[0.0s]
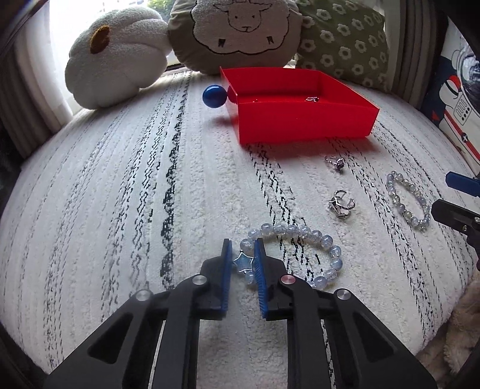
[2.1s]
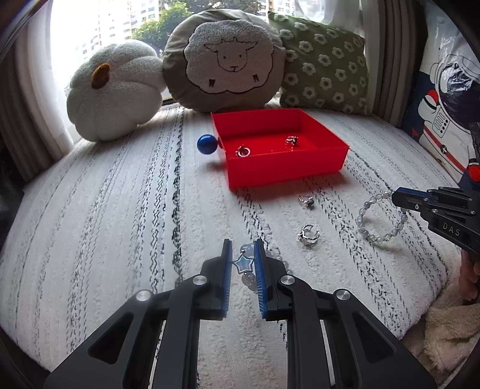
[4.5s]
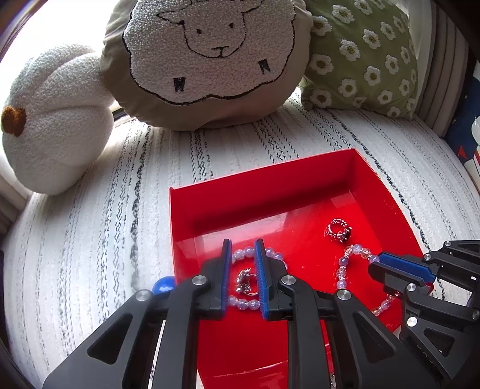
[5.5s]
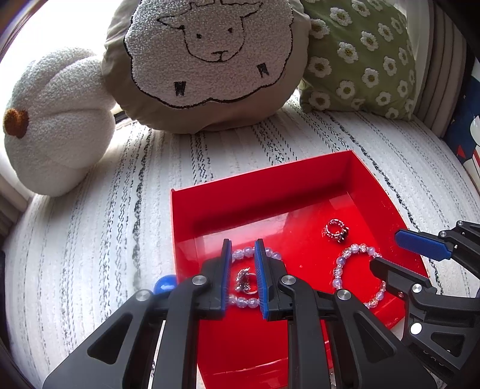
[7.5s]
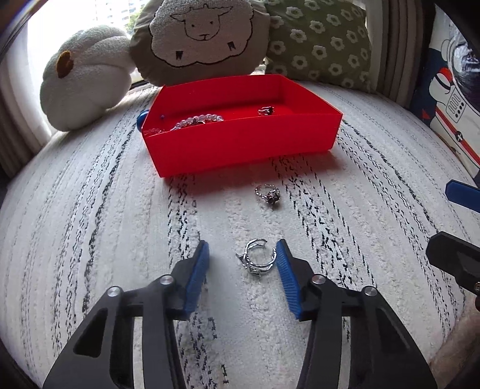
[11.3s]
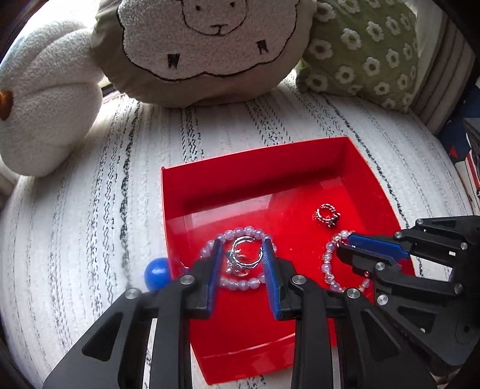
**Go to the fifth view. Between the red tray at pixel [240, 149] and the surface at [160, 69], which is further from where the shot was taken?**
The surface at [160, 69]

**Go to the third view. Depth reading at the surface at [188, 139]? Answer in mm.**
About 284 millimetres

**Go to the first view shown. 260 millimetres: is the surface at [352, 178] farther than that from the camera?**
No

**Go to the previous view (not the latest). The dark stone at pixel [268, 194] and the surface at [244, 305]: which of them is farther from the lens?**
The dark stone at pixel [268, 194]

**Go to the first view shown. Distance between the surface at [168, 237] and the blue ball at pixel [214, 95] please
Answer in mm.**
About 185 millimetres

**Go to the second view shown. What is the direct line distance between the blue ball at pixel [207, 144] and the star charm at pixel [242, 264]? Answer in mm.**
About 212 millimetres

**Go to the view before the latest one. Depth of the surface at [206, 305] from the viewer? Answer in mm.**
About 103 millimetres

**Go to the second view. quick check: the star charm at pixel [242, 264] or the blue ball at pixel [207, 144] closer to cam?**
The star charm

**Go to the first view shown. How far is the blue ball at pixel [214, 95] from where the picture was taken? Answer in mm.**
About 214 millimetres

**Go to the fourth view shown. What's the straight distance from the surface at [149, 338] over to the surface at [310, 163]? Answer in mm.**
About 189 millimetres

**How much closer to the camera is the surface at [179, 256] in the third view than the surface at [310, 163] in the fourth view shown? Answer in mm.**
51 millimetres

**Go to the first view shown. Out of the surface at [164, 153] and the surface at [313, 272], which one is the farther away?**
The surface at [164, 153]

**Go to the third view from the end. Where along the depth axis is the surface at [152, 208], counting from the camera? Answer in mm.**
About 220 millimetres

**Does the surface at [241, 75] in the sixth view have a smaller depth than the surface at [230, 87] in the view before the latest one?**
Yes

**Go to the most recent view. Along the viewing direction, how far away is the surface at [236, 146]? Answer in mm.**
About 231 millimetres

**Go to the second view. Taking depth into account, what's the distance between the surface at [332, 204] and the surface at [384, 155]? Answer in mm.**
About 271 millimetres

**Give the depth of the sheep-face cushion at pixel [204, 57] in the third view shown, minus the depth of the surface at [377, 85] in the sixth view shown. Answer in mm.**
-77 millimetres

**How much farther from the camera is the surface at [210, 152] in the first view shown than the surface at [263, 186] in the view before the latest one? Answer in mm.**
31 millimetres

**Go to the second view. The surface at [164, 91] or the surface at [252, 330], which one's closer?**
The surface at [252, 330]

